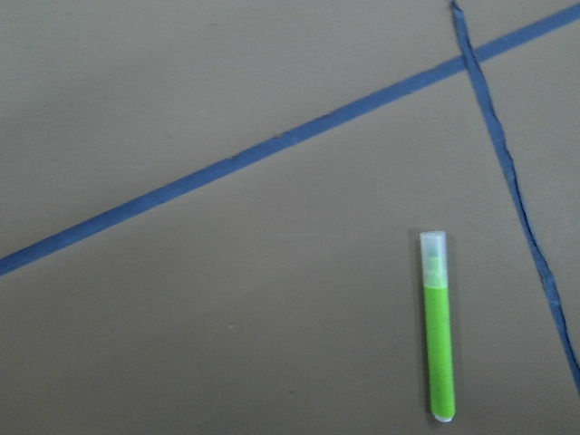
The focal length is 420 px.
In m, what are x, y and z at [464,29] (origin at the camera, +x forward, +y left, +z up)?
(0.271, -0.112, 0.123)

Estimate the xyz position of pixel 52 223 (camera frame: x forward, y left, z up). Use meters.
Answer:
(0.264, 0.150, -0.002)

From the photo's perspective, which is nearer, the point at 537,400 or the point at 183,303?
the point at 183,303

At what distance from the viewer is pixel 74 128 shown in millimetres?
258

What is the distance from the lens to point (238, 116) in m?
0.27

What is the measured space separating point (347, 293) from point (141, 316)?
0.14 meters

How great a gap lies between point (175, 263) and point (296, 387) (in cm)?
12.0

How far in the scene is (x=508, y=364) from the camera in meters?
0.30

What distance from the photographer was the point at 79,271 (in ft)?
0.88

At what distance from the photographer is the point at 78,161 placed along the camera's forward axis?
261mm

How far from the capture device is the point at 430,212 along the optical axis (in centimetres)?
28.5

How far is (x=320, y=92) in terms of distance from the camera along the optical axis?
0.880 feet

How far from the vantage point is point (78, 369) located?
27.7 cm

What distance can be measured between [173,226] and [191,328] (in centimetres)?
7.0

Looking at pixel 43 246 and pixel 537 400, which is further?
pixel 537 400

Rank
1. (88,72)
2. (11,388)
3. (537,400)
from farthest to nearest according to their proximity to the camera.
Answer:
(537,400)
(11,388)
(88,72)

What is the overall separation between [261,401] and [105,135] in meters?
0.20
